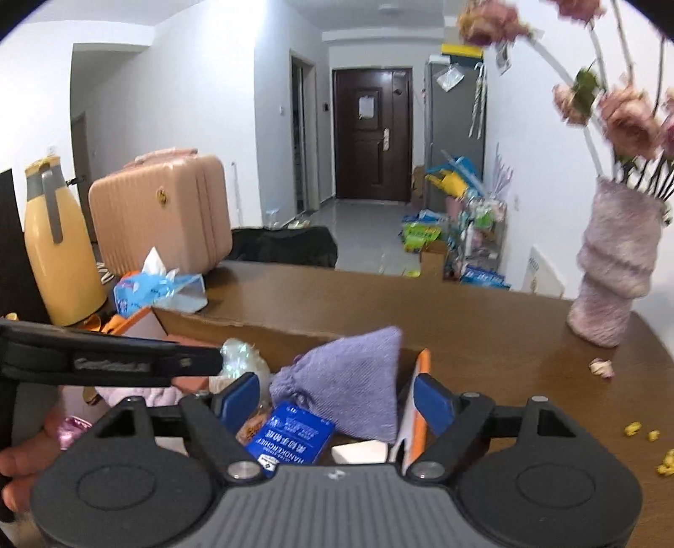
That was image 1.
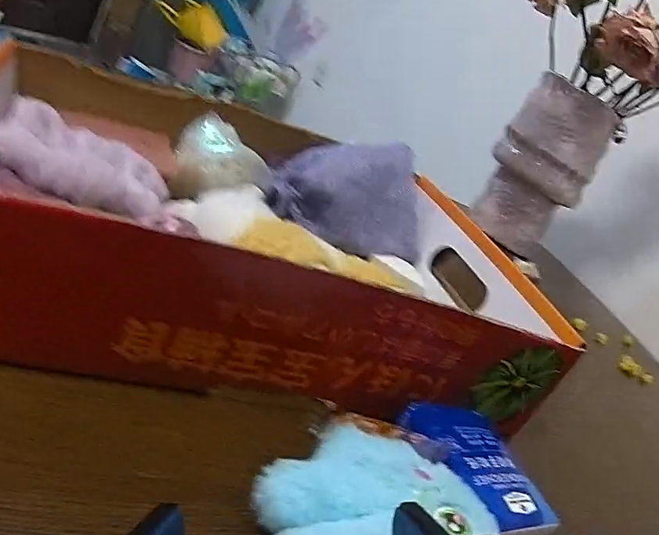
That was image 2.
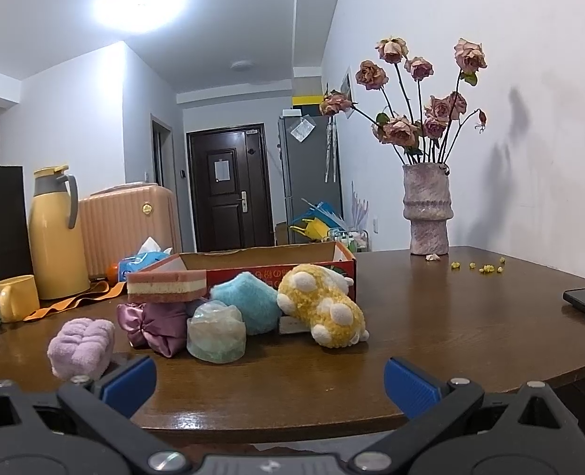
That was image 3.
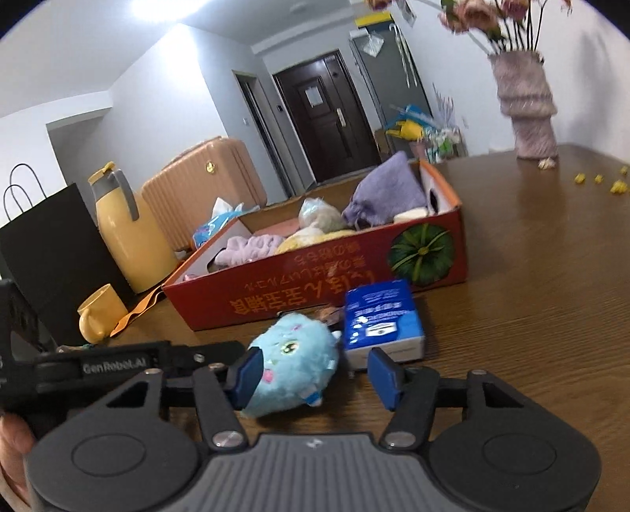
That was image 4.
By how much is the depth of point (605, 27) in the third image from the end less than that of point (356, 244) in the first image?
242.7 cm
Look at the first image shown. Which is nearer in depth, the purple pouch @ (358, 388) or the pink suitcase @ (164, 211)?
the purple pouch
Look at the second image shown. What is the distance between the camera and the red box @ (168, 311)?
19.9 cm
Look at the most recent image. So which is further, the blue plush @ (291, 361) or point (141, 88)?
point (141, 88)
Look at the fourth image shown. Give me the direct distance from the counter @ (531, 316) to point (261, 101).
439.5 cm
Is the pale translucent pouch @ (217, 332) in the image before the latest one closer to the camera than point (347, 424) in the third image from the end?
no
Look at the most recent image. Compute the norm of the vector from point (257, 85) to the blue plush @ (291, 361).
446.9 cm
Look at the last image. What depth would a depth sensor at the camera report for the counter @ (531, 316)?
17.4 cm
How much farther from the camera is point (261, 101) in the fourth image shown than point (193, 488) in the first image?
350.5 cm
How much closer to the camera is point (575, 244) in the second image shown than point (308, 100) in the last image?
316.9 cm
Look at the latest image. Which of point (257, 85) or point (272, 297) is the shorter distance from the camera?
point (272, 297)
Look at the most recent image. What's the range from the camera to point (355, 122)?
415.5 cm
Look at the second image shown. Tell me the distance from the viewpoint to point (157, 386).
22.1 cm
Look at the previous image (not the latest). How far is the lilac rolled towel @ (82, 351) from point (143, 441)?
28.0 cm
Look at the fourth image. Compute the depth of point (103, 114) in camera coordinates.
250.2 cm
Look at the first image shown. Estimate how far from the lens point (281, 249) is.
117.1 cm
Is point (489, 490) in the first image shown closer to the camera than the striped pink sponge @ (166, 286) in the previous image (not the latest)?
yes
